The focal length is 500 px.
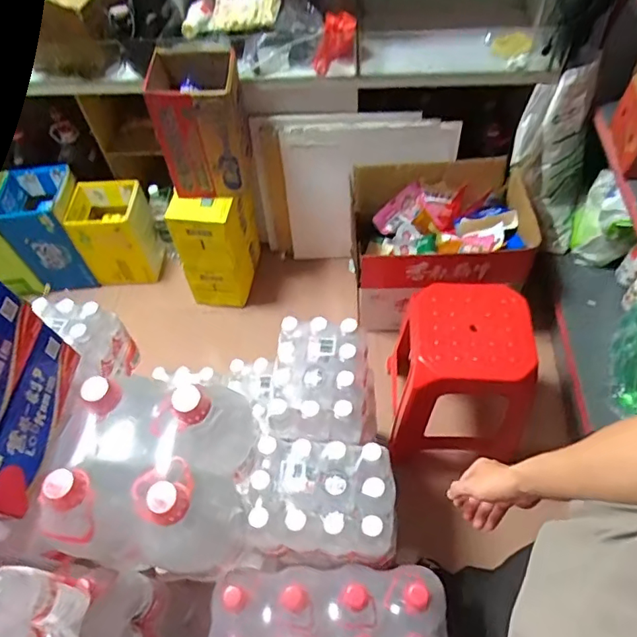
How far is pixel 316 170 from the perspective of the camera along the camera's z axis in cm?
168.9

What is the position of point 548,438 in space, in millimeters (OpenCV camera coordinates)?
(728, 380, 1590)

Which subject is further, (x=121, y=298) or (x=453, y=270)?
(x=121, y=298)

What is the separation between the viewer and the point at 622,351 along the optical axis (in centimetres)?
138.2

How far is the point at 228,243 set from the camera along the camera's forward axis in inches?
64.55

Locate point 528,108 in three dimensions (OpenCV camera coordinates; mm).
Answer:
(638, -636, 1520)

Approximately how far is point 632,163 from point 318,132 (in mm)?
880

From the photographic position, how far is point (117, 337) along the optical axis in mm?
1128

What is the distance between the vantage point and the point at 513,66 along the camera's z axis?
1.40 metres

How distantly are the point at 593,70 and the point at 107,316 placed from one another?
1433 millimetres

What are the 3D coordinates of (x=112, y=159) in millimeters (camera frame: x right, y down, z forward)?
(-766, -590, 1860)

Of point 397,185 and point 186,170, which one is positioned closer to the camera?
point 186,170

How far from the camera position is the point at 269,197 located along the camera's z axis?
1795mm

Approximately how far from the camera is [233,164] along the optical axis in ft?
4.94

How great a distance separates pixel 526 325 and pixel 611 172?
71.6 centimetres

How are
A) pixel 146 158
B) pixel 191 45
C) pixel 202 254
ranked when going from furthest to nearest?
pixel 146 158 → pixel 202 254 → pixel 191 45

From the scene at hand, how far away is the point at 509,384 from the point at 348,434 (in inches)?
18.11

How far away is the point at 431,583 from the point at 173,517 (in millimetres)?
421

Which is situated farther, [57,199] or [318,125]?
[57,199]

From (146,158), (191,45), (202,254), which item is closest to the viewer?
(191,45)

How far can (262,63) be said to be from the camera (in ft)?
4.98

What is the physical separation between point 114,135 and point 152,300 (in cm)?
59.7

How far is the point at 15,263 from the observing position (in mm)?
1828
